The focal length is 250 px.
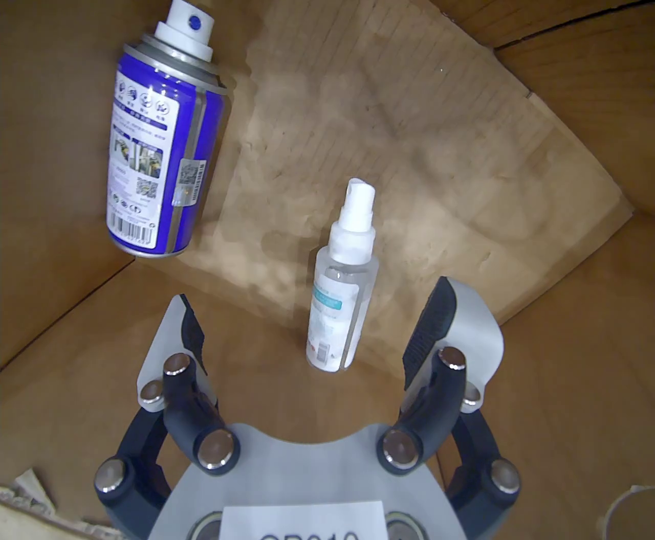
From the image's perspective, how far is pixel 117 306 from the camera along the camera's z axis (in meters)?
0.16

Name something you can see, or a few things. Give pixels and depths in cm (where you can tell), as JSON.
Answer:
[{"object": "blue spray can", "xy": [158, 147], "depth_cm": 10.9}, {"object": "box floor", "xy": [435, 154], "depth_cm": 14.2}, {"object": "small clear spray bottle", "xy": [340, 300]}]

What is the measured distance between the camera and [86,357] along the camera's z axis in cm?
13.4

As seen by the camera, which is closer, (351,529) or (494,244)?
(351,529)

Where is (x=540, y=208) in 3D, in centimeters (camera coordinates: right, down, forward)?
(14.5, -4.1, 15.2)

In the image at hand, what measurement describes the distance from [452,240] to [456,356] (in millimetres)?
122

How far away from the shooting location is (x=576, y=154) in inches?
5.23

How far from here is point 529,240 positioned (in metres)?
0.16

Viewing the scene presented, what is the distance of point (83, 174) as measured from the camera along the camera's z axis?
109mm

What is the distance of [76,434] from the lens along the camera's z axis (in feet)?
0.36

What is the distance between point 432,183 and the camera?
15.1 centimetres

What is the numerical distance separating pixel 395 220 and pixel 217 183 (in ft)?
0.39

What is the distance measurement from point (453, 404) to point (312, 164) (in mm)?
137

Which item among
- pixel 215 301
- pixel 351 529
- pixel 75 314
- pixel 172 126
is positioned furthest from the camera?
pixel 215 301

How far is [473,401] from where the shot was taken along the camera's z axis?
7.0cm

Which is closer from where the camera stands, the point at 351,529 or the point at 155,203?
the point at 351,529

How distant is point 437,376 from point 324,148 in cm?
13.0

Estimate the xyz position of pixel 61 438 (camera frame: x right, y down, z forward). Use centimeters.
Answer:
(-12.0, 7.7, 10.7)
